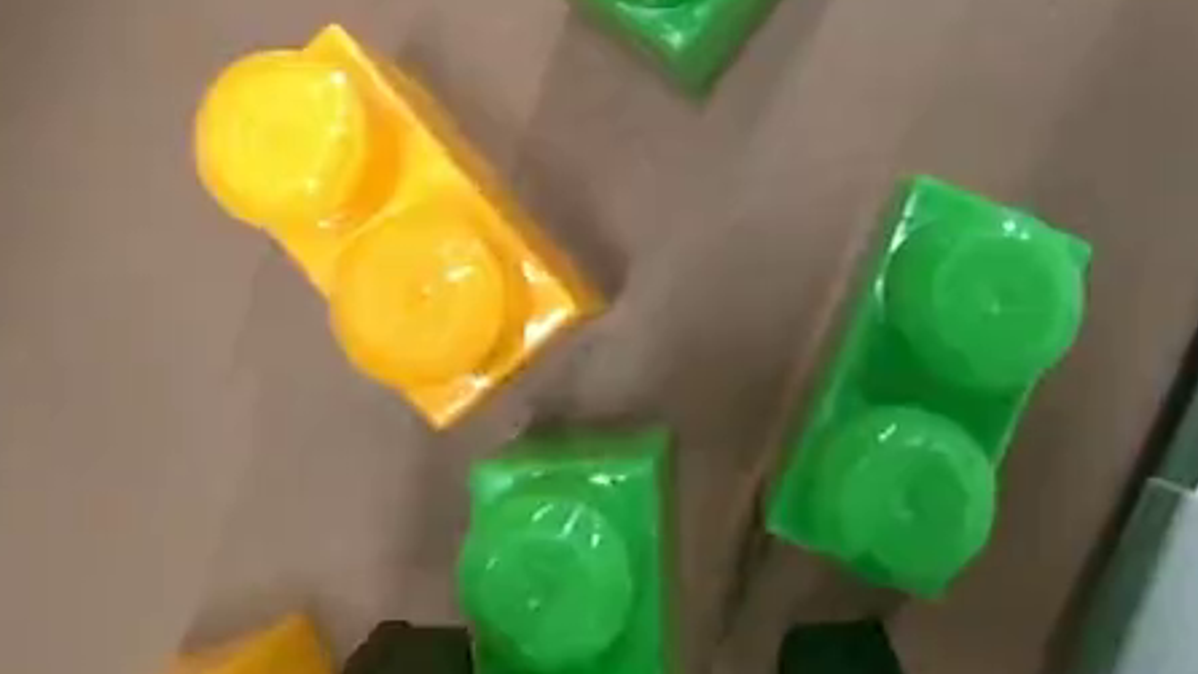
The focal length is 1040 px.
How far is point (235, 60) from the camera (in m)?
0.21
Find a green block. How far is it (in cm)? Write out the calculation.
Position in the image: (968, 307)
Opposite edges: (853, 569), (1010, 209)
Size in the image = √((1010 - 853)² + (569 - 209)²) = 393 px
Physical size ≈ 5.6 cm
Distance = focal length · physical size / size in the image = 1040 · 5.6 / 393 = 14.8 cm
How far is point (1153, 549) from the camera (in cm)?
17.1
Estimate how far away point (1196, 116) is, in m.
0.20
